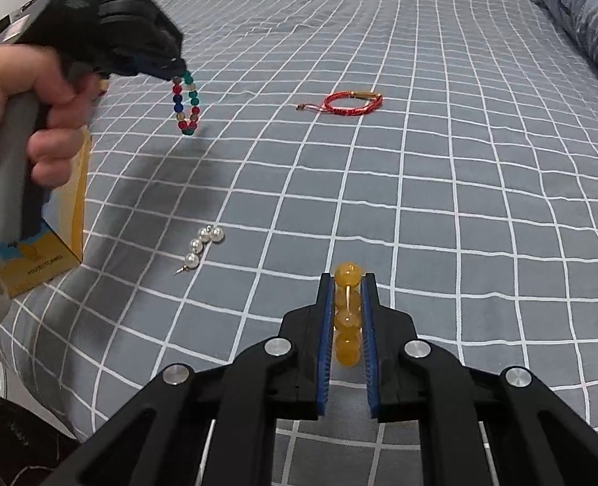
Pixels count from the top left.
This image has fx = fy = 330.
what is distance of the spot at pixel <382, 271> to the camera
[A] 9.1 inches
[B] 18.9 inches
A

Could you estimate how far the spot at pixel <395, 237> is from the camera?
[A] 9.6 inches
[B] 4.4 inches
A

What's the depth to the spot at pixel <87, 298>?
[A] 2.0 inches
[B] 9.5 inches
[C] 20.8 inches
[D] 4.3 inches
B

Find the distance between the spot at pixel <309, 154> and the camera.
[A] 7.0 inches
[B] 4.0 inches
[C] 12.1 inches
C

